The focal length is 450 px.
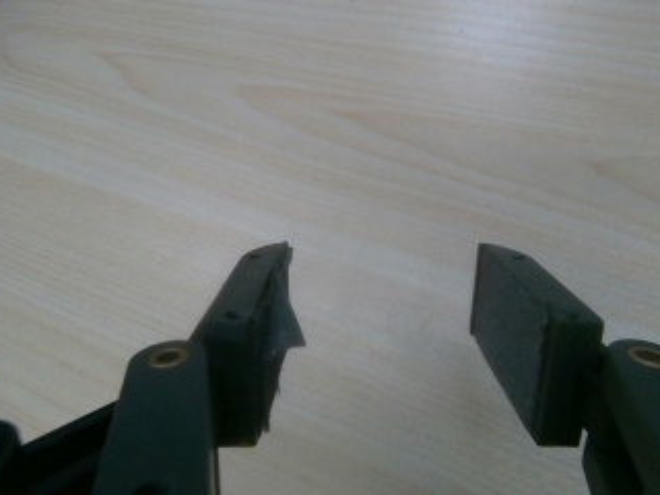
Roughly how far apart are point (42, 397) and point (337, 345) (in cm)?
10.6

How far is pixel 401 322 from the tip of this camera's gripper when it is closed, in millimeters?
43

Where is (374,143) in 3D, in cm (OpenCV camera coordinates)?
(1.8, -4.2, 18.0)

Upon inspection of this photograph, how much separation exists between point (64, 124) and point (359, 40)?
0.14 metres

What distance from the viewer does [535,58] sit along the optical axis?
0.18 metres

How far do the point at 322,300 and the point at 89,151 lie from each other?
0.13 m

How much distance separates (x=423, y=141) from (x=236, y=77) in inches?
3.72

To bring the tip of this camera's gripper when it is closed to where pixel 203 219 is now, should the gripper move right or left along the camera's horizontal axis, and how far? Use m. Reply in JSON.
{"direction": "left", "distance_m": 0.062}

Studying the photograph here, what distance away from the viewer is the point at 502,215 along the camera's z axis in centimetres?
15.8

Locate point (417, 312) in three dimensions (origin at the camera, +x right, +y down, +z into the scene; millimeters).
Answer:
(29, 22, 149)

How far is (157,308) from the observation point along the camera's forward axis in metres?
0.17

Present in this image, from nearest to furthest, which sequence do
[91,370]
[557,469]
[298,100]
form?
[557,469]
[91,370]
[298,100]

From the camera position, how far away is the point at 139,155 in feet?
0.66

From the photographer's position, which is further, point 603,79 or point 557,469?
point 603,79

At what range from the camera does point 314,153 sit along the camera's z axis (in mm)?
183

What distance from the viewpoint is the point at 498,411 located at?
133 mm

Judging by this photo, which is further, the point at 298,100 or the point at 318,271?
the point at 298,100

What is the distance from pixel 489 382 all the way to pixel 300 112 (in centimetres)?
13.1

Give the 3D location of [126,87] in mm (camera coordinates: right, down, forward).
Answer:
(-99, -78, 220)

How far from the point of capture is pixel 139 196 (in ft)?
0.62

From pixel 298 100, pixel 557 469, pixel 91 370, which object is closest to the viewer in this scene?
pixel 557 469

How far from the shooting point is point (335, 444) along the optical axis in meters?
0.14

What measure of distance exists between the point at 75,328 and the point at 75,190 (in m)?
0.07

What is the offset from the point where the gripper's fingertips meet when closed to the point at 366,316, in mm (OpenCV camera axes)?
(1, 17, 40)

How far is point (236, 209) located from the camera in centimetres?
17.9

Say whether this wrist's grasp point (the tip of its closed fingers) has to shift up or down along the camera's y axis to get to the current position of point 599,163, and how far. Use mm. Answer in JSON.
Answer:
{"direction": "up", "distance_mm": 37}
